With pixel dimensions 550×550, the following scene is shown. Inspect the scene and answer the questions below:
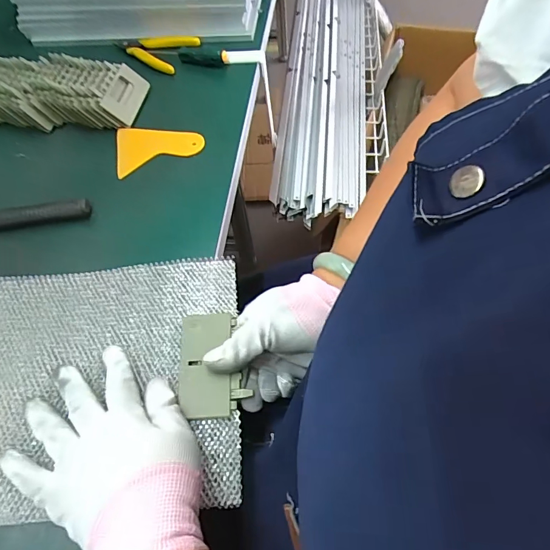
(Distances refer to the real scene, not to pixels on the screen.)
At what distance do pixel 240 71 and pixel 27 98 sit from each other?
10.50 inches

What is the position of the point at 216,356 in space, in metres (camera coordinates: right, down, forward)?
(-0.045, 0.062, 0.310)

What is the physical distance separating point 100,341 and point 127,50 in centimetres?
44.2

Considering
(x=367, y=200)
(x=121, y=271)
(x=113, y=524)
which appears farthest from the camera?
(x=121, y=271)

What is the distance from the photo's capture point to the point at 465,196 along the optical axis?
167mm

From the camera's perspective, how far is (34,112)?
487mm

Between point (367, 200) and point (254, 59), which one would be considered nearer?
point (367, 200)

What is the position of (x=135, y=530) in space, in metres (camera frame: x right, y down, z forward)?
(-0.073, 0.134, 0.213)

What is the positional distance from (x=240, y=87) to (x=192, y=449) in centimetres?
48.4

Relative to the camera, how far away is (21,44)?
59.7 cm

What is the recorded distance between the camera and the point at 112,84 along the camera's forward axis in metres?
0.497

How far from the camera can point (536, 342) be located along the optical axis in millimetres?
117

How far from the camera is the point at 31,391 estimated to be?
32.7 centimetres

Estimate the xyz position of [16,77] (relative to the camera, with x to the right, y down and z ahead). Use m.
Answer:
(-0.314, -0.240, 0.496)

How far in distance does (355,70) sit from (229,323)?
2.284 feet

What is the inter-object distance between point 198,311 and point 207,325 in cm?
2.0

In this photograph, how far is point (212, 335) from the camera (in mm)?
340

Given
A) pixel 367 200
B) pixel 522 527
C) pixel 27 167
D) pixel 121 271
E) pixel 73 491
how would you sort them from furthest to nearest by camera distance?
pixel 27 167, pixel 121 271, pixel 367 200, pixel 73 491, pixel 522 527

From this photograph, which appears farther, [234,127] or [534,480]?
[234,127]

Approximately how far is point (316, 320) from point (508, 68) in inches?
7.57

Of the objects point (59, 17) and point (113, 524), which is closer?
point (113, 524)

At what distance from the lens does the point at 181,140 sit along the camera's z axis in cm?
47.5

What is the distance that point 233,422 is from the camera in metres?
0.302
